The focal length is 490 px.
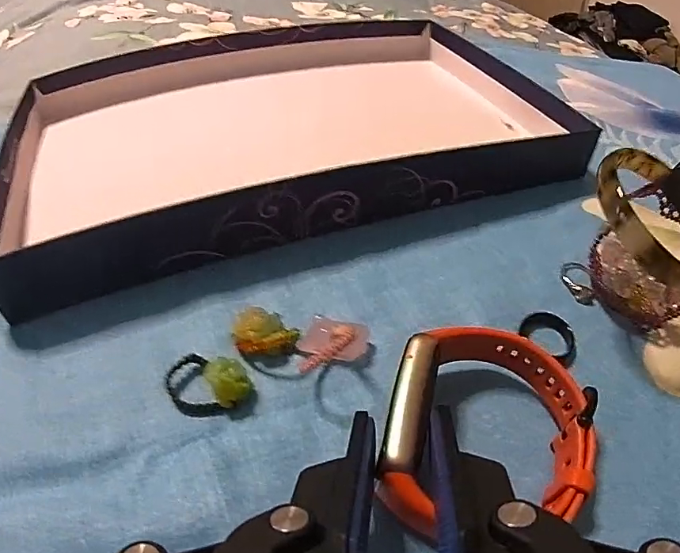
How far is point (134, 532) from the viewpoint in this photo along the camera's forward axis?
0.364ft

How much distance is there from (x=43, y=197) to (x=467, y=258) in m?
0.208

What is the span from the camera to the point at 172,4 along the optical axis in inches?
27.88

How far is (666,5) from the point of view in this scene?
128.5cm

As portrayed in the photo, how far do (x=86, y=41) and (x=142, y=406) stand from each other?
53.9cm

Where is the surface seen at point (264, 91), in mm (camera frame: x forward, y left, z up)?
(297, 51, 118)

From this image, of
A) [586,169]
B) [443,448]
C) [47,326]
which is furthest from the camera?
[586,169]

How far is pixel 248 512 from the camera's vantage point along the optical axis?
11.8cm

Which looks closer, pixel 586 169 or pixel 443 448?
pixel 443 448

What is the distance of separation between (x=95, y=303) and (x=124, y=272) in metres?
0.017

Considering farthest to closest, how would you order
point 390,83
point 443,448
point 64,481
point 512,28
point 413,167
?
point 512,28, point 390,83, point 413,167, point 64,481, point 443,448

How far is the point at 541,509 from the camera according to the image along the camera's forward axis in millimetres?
74

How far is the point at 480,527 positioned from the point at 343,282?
117 millimetres

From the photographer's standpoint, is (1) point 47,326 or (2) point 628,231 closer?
(2) point 628,231

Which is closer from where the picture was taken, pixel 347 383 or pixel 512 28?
pixel 347 383

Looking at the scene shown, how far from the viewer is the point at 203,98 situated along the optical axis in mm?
287

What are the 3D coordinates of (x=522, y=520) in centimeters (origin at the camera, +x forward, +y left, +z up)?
(7.2, -3.0, -4.2)

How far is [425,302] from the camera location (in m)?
0.177

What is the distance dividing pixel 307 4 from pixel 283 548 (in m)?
0.933

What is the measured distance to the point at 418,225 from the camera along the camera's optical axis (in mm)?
208

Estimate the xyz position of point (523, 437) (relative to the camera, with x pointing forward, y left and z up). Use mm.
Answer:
(138, -56, -50)

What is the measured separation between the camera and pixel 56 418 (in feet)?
0.437
